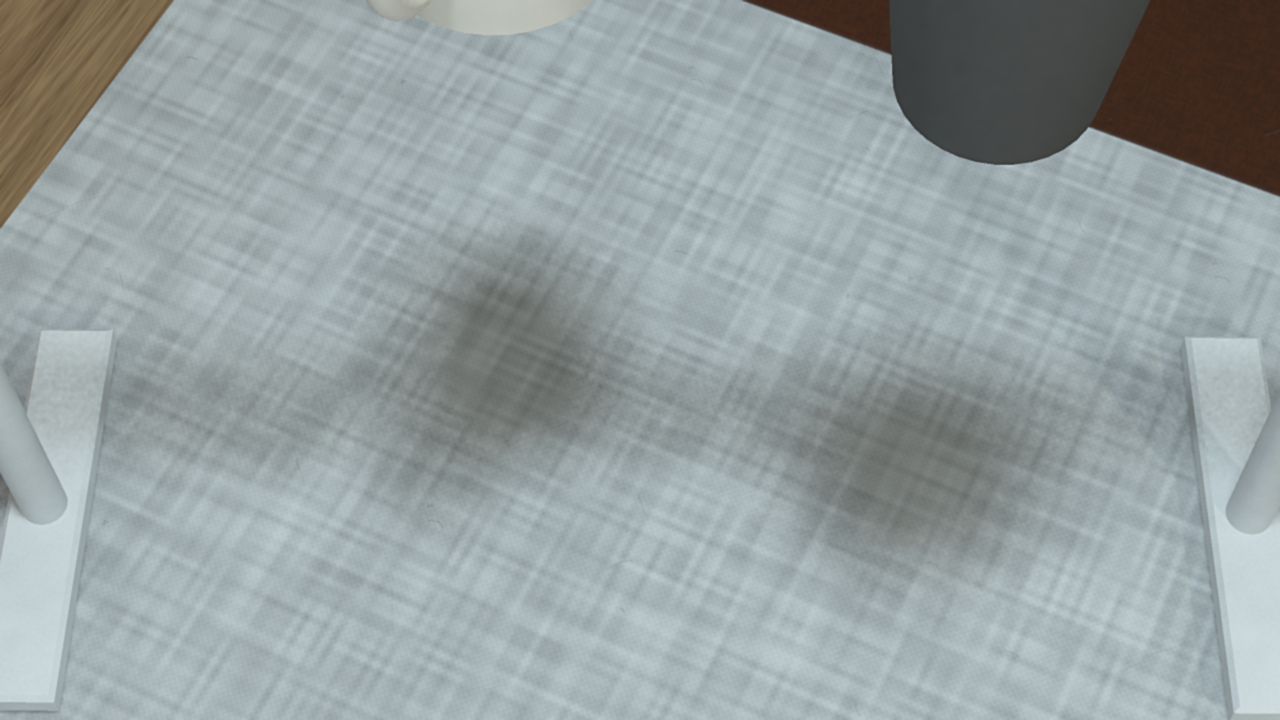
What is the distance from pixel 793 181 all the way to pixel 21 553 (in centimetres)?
34.8

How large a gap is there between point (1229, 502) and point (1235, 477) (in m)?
0.02

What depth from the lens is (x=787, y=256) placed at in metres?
0.93

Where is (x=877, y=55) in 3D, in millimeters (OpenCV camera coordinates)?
(104, -133, 981)

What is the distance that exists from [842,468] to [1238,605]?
15.7 centimetres

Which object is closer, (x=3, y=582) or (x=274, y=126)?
(x=3, y=582)

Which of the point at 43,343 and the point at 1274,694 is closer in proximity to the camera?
the point at 1274,694

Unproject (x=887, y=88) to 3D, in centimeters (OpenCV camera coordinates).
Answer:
(10.7, -11.8, 97.2)

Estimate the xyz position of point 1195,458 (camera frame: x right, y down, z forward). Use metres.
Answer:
(0.216, 0.038, 0.874)

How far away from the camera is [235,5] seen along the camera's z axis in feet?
3.28

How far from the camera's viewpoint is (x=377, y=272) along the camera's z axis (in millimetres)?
926

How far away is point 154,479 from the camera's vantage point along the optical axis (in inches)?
34.52

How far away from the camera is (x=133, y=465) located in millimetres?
880

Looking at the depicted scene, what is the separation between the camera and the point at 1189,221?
0.94 m

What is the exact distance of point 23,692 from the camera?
2.685 ft

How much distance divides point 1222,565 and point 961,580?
0.318 ft

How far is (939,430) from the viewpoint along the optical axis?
0.89m

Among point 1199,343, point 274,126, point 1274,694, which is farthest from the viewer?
point 274,126

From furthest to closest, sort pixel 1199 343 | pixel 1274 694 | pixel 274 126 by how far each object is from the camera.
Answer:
pixel 274 126 → pixel 1199 343 → pixel 1274 694

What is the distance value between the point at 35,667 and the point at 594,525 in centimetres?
21.4

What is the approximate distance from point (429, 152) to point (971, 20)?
457 millimetres

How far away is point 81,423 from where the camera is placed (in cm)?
87.6
